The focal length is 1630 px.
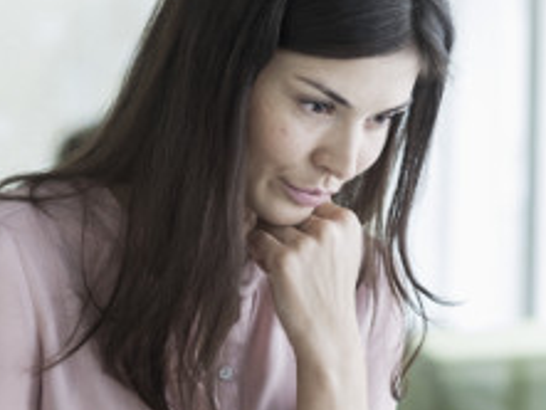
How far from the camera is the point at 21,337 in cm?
124

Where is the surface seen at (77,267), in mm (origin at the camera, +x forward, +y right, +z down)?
(1309, -157, 51)

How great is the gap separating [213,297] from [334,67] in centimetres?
21

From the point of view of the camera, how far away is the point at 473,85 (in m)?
2.84

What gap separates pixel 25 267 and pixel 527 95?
5.53ft

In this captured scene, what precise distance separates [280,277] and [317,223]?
0.07m

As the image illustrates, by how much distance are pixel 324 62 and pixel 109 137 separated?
7.8 inches

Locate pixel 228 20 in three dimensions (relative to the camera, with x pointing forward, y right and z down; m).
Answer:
(1.25, -0.03, -0.14)

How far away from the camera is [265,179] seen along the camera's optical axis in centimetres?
133

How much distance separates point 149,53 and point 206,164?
0.35 feet

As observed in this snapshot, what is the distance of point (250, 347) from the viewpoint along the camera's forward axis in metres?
1.43

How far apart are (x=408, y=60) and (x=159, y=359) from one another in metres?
0.31

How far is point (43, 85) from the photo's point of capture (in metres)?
2.73

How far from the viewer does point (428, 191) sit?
2.86m

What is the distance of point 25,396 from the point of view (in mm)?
1238

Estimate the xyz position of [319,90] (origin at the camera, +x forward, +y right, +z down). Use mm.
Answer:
(1270, 36, -89)

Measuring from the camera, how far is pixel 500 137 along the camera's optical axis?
2833mm

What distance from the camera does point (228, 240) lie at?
1.29m
